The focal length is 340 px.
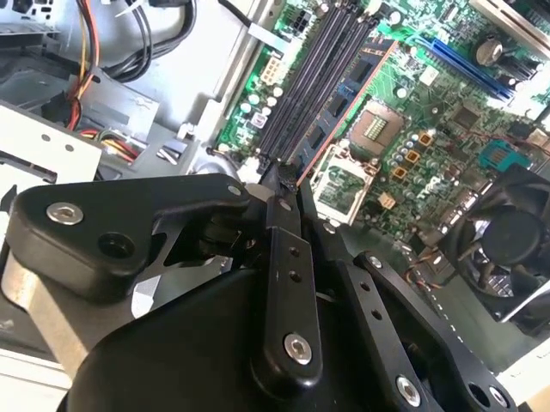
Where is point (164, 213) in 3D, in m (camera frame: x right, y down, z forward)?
(-0.028, 0.002, 0.087)

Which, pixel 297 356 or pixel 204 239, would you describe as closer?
pixel 297 356

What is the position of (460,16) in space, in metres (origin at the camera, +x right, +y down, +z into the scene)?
(0.145, -0.147, 0.262)

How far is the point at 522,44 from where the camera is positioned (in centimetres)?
26.9

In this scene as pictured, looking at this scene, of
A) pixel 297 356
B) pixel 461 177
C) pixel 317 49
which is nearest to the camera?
pixel 297 356

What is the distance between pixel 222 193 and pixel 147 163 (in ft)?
0.476

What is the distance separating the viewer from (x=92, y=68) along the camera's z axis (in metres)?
0.229

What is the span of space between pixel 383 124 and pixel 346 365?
0.264 meters

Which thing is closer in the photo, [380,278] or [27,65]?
[380,278]

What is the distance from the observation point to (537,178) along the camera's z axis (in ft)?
0.806

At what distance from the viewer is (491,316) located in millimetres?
231

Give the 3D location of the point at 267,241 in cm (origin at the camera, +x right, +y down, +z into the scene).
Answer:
(-0.2, 1.1, 9.9)

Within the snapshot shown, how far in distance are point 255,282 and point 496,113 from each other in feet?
1.026

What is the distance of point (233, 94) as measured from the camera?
29.3cm

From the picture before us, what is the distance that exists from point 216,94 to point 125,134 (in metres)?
0.087

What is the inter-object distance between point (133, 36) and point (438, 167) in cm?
29.3

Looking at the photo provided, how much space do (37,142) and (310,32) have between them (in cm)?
20.4

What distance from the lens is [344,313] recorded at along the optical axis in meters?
0.086

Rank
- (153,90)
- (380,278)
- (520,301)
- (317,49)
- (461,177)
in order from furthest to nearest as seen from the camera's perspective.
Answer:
(461,177)
(153,90)
(317,49)
(520,301)
(380,278)

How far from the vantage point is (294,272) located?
85mm

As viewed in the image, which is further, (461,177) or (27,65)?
(461,177)

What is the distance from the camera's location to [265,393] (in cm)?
6.0

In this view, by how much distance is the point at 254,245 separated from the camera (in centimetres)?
10.8
